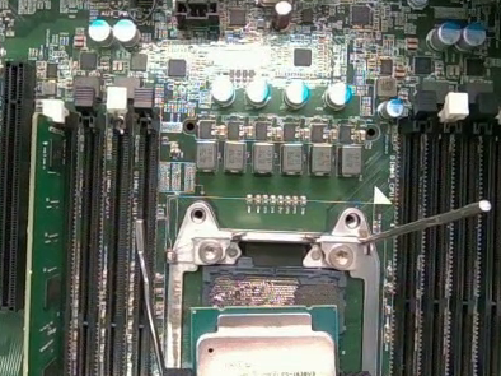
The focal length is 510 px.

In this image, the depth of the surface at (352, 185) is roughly 0.186 meters.
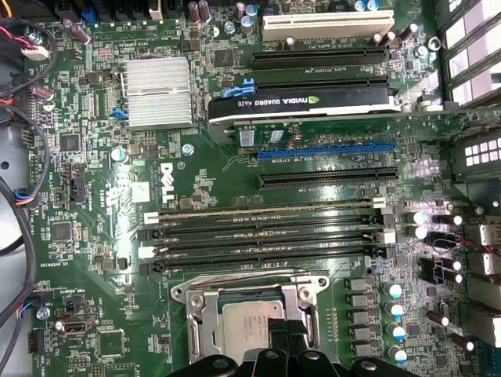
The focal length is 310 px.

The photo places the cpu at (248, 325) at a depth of 0.193 meters.
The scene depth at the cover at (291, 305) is 0.194 meters.
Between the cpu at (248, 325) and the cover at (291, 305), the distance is 0.030 meters.
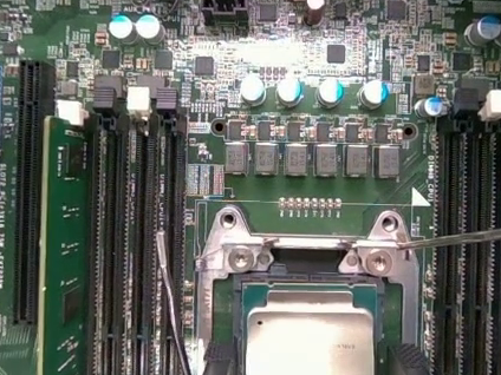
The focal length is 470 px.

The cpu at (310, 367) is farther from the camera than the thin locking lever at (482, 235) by 0.051 meters.
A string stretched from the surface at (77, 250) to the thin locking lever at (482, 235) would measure 0.120 meters.
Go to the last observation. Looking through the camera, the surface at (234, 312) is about 0.163 meters away.
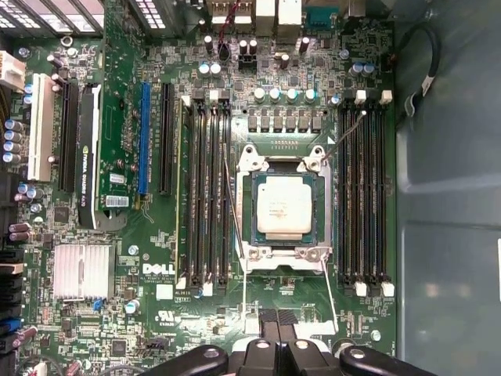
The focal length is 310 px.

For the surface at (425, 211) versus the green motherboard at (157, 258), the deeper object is the green motherboard at (157, 258).
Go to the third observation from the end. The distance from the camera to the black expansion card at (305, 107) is 0.139 meters.
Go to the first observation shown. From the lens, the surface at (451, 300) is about 0.185 meters away.
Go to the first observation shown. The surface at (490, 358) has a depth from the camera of 0.185 meters.
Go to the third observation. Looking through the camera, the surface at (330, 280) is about 0.160 meters away.
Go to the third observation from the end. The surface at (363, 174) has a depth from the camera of 0.200 meters.
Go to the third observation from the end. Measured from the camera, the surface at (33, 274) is 0.189 meters away.
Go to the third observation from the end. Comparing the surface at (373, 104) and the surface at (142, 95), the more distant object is the surface at (142, 95).
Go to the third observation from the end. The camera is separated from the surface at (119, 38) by 0.209 meters.
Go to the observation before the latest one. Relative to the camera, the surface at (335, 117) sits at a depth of 0.161 meters.
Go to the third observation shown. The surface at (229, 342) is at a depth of 0.139 meters.
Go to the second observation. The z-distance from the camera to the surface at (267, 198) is 0.206 meters.
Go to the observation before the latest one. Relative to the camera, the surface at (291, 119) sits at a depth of 0.162 meters.
